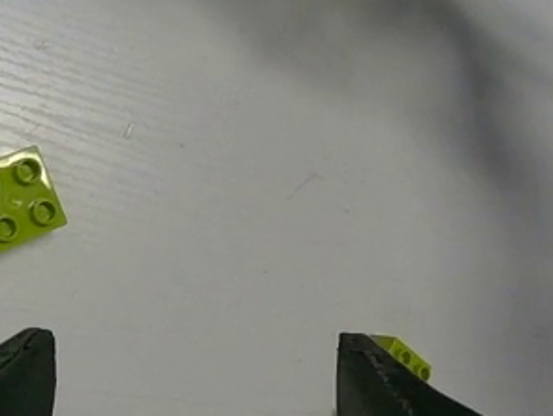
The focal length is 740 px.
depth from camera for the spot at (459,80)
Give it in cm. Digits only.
43.9

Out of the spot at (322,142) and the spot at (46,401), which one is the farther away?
spot at (322,142)

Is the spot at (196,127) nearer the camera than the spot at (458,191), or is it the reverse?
spot at (196,127)

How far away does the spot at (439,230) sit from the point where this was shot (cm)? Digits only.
42.2

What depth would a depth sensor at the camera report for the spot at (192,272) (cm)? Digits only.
32.6

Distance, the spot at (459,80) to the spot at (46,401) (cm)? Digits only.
35.4

